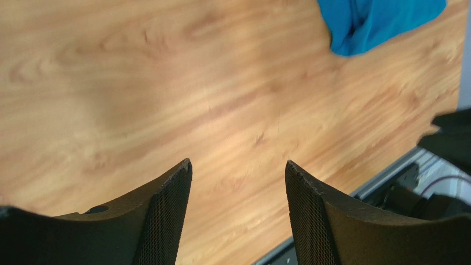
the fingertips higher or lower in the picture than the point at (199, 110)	lower
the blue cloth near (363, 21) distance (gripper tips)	0.285 m
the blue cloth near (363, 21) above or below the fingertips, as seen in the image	above
